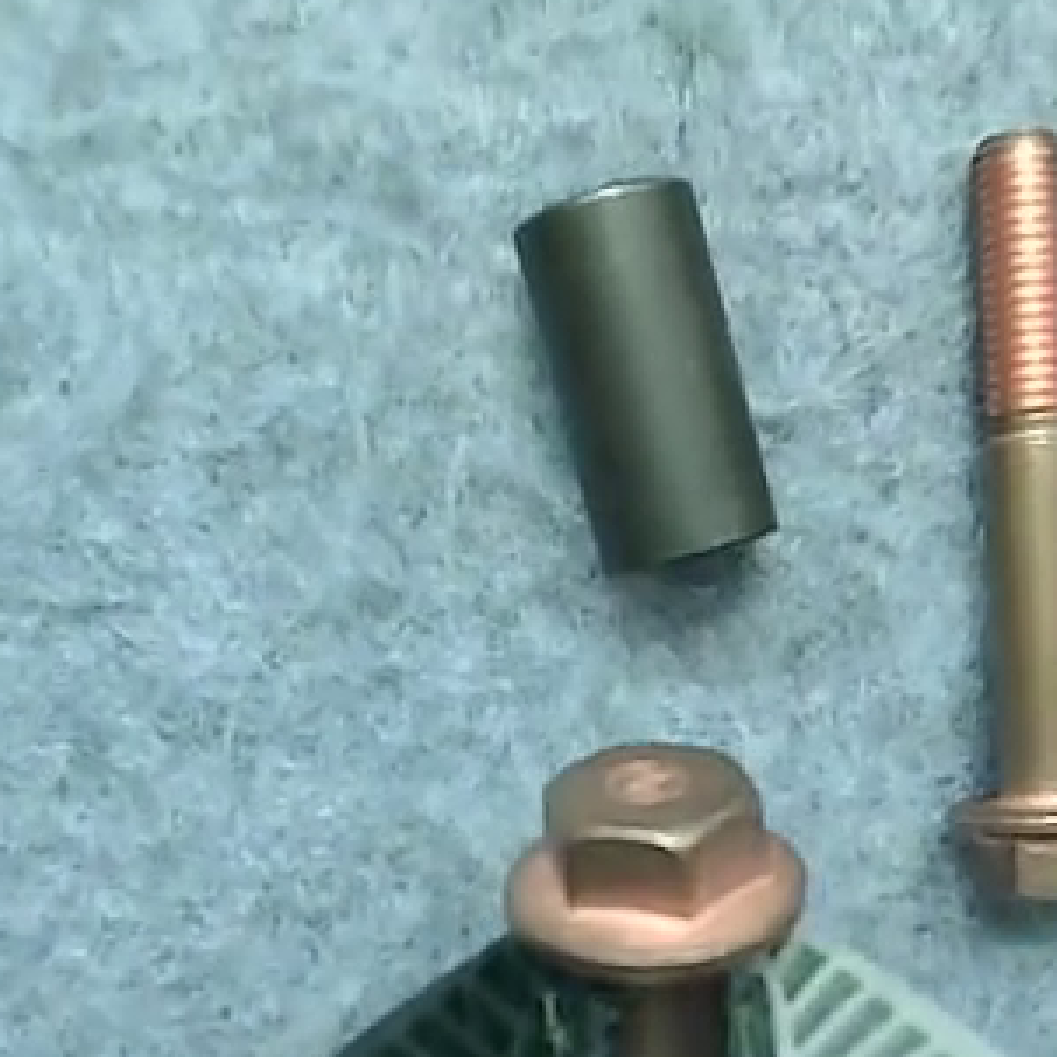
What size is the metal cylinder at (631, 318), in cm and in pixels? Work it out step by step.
True size ≈ 3.4 cm
Opposite edges: (597, 191), (695, 553)
Size in pixels = sqrt((695 - 597)^2 + (553 - 191)^2) = 375 px
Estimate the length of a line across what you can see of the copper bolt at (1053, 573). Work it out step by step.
True size ≈ 7.4 cm
Opposite edges: (1053, 138), (1053, 897)
Size in pixels = 897 - 138 = 759 px
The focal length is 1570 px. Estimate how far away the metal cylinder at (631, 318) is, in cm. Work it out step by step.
Distance = focal length * true size / size in pixels = 1570 * 3.4 / 375 = 14.2 cm
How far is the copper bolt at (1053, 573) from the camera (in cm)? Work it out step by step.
Distance = focal length * true size / size in pixels = 1570 * 7.4 / 759 = 15.3 cm
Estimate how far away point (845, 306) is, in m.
0.161
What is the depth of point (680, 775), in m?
0.112
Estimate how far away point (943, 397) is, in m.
0.162
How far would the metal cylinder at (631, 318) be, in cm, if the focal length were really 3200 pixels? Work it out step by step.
Distance = focal length * true size / size in pixels = 3200 * 3.4 / 375 = 29.0 cm
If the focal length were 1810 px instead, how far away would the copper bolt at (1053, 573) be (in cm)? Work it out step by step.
Distance = focal length * true size / size in pixels = 1810 * 7.4 / 759 = 17.6 cm
